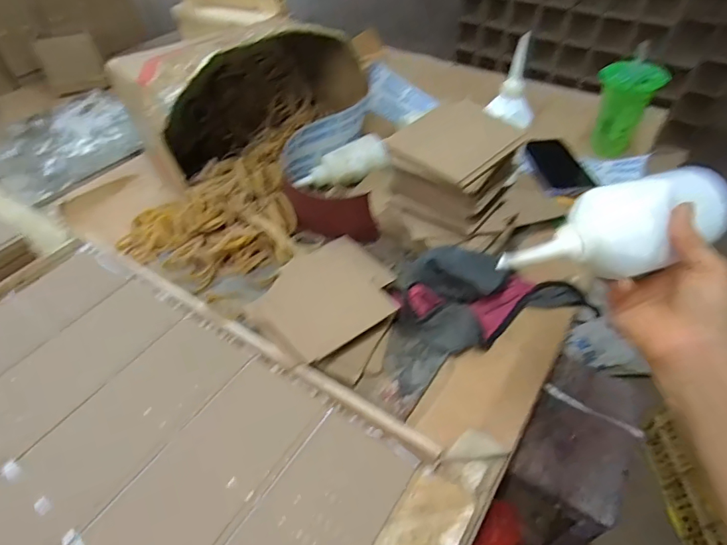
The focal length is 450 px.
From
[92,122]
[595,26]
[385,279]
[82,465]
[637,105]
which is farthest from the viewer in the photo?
[595,26]

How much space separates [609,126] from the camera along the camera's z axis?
2.311 ft

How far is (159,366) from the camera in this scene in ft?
1.594

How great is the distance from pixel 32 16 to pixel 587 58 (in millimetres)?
1674

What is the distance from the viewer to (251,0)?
932 mm

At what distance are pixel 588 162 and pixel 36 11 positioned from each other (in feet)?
3.894

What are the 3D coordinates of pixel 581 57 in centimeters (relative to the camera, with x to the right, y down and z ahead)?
(78.7, -78.0, 164.0)

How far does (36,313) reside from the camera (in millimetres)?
551

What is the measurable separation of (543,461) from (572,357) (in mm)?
229

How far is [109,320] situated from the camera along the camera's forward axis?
0.526 metres

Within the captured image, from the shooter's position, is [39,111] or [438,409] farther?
[39,111]

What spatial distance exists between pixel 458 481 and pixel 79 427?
0.371 meters

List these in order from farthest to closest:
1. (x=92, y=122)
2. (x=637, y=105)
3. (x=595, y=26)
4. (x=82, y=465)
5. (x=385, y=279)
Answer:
(x=595, y=26)
(x=92, y=122)
(x=637, y=105)
(x=385, y=279)
(x=82, y=465)

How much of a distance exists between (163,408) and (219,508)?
0.123 m

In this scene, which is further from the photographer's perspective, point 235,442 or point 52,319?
point 52,319

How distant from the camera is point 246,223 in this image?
57.4cm

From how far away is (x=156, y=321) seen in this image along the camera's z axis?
53.7cm

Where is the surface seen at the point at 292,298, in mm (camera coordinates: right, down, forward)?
(-76, 28, 479)

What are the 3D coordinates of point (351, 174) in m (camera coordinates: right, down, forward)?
(-0.018, -0.148, 0.672)

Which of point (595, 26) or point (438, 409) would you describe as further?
point (595, 26)

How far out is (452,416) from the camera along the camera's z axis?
1.484ft

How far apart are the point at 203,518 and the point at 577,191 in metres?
0.623

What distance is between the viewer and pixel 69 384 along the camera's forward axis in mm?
478
